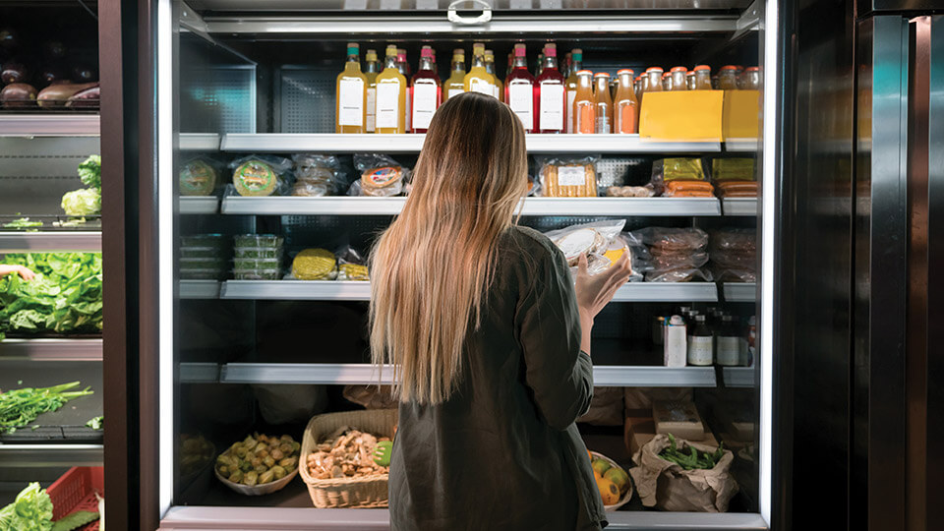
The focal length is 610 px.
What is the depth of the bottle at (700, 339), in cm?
209.8
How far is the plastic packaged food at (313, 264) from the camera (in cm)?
226.4
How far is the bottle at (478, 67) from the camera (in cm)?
211.5
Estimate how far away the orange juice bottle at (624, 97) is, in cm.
216.6
